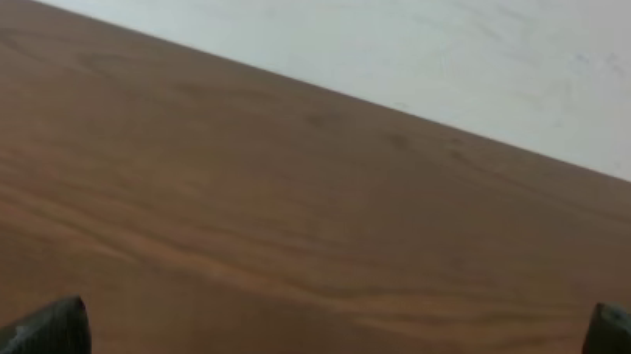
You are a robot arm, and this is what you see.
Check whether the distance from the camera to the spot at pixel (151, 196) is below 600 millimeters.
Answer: yes
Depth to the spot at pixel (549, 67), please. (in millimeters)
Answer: 576 millimeters
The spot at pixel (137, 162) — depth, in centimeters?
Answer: 39.8 centimeters
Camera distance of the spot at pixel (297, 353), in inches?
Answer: 11.6 inches
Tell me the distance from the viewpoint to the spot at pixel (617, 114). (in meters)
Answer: 0.595 meters
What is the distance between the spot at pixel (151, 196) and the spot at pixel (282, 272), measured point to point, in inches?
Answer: 4.4 inches
